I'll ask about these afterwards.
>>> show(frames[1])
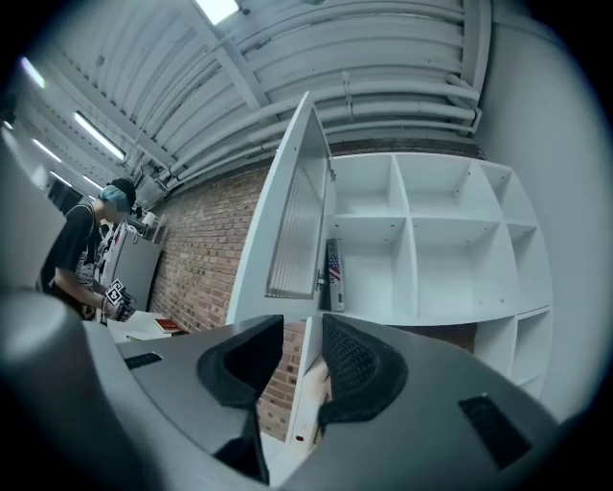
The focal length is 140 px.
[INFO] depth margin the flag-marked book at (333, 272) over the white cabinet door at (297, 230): 193 millimeters
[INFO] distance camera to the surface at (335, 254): 501 millimeters
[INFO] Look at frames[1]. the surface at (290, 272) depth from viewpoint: 260 millimeters
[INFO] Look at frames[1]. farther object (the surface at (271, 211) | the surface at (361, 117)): the surface at (361, 117)
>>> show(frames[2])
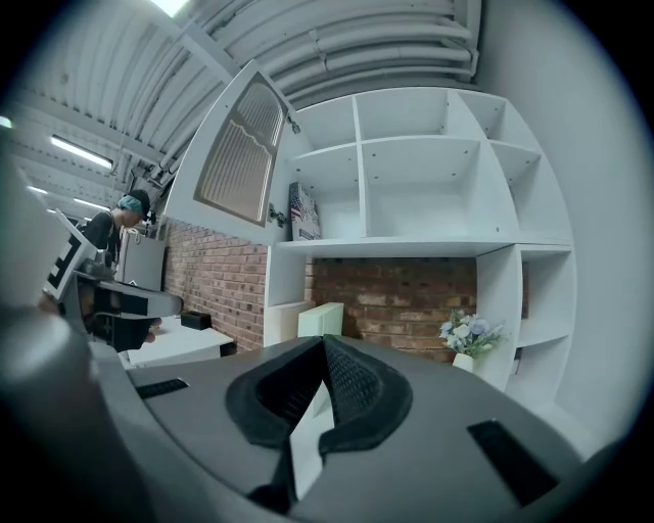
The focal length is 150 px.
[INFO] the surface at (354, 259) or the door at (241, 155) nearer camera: the door at (241, 155)
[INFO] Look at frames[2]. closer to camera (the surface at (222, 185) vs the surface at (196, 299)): the surface at (222, 185)
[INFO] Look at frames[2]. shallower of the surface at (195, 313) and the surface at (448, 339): the surface at (448, 339)
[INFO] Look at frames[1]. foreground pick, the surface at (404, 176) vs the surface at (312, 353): the surface at (312, 353)
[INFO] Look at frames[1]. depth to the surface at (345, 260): 664 millimeters
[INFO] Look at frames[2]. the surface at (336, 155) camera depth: 462 millimeters
